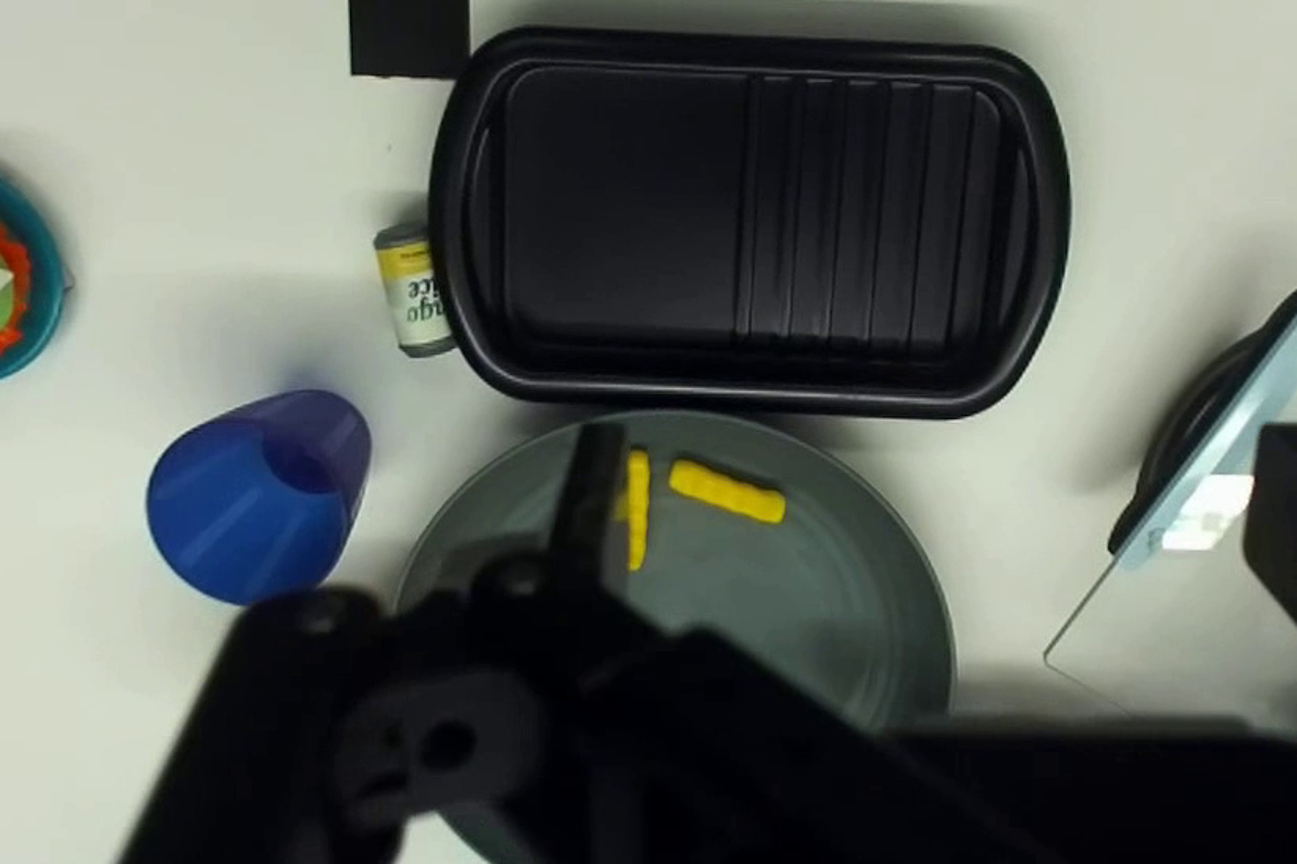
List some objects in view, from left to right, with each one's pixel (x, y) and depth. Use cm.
blue plastic cup: [257, 502]; 51.7 cm
yellow french fry: [691, 480]; 51.3 cm
black rectangular tray: [724, 221]; 49.9 cm

